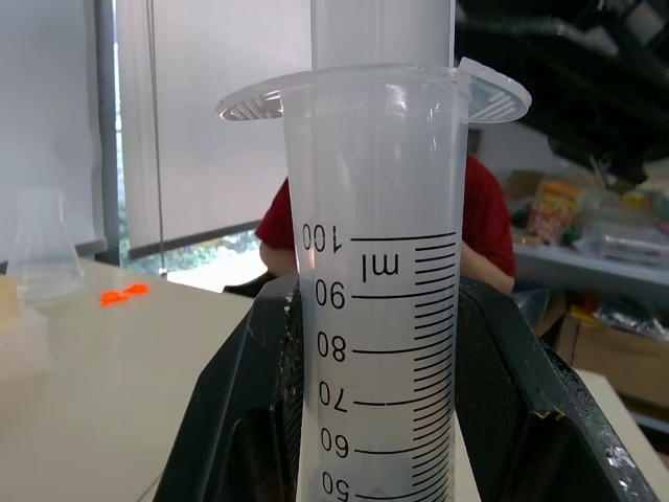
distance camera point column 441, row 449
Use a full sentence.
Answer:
The range from the camera to point column 441, row 449 is 8 cm.
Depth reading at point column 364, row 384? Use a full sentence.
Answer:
From the viewpoint of this photo, point column 364, row 384 is 8 cm away.
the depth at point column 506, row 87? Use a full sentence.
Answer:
Measured from the camera, point column 506, row 87 is 8 cm away.
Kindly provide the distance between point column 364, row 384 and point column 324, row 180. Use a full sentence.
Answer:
Point column 364, row 384 and point column 324, row 180 sit about 4 cm from each other.
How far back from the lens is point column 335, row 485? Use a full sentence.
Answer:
The picture puts point column 335, row 485 at a depth of 9 cm.
